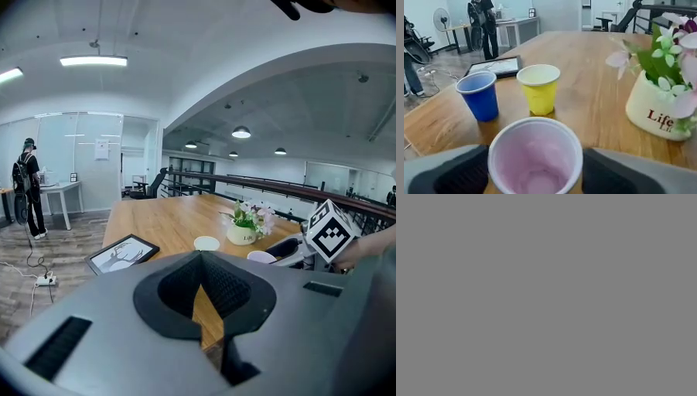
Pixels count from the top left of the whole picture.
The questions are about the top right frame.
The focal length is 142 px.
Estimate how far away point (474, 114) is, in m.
0.255
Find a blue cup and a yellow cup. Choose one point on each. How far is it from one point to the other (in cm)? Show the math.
Blue cup: at (479, 96), depth ≈ 22.5 cm
Yellow cup: at (539, 88), depth ≈ 21.8 cm
Gap in the image plane ≈ 10.0 cm
Depth gap = 22.5 - 21.8 = 0.7 cm
Total distance = √(gap in the image plane² + depth gap²) = √(10.0² + 0.7²) = 10.0 cm
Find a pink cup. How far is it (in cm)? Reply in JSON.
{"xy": [535, 160], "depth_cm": 11.7}
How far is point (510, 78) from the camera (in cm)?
41.0
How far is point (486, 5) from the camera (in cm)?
212.9
